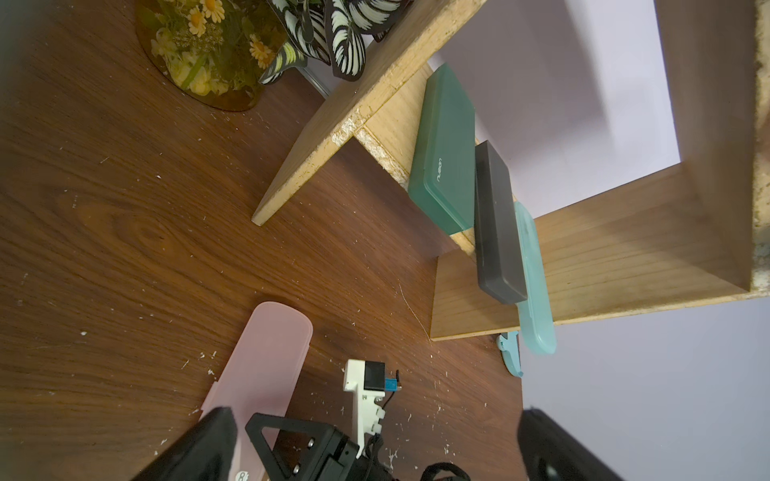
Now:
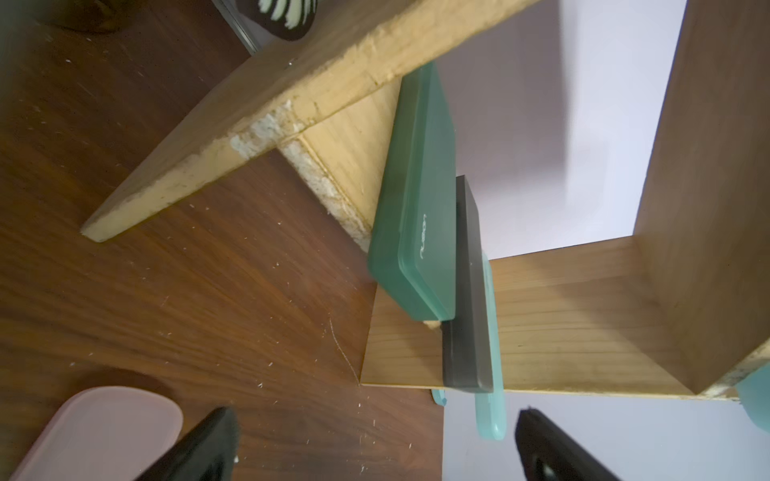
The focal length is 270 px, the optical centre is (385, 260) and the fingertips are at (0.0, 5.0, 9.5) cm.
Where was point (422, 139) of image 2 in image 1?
[438, 116]
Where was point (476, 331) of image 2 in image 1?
[500, 244]
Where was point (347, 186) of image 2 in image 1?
[391, 150]
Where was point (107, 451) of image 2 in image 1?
[276, 335]
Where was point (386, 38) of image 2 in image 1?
[396, 67]
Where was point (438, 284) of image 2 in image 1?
[452, 201]
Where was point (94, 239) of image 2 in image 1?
[257, 224]
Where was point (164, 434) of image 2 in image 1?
[303, 334]
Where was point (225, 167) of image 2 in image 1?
[329, 154]
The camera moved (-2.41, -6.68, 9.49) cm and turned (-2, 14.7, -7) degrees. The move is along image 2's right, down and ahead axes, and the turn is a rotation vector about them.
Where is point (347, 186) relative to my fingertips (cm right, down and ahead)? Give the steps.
In image 1: (391, 150)
Lens distortion: small, but non-square pixels can throw off triangulation
Depth by eye ≈ 13.3 cm
Right of the camera ≈ -1.9 cm
Down from the camera ≈ -3.4 cm
From the fingertips = (right, down, depth) - fingertips = (-1.9, -3.4, 13.3) - (0.0, 5.0, 9.5) = (-1.9, -8.4, 3.8) cm
Is that point where the fingertips would close? no
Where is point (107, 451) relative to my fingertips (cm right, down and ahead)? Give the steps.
In image 1: (276, 335)
Lens distortion: small
Corrected for the turn = (276, 335) rotated by (2, -14.7, 7) degrees = (176, 316)
Disparity in y = 316 - 451 = -135 px
Pixels from centre = 316 - 260 = 56 px
Depth = (focal length · move down - pixels from centre · move ahead) / disparity = (270 · (-6.68) - 56 · 9.49) / (-135) = (-1803.6 - 531.44) / (-135) = -2335.04 / (-135) = 17.3 cm
Right of the camera ≈ -17.9 cm
Down from the camera ≈ 11.4 cm
From the fingertips = (right, down, depth) - fingertips = (-17.9, 11.4, 17.3) - (0.0, 5.0, 9.5) = (-17.9, 6.4, 7.8) cm
Is that point where the fingertips would close? no
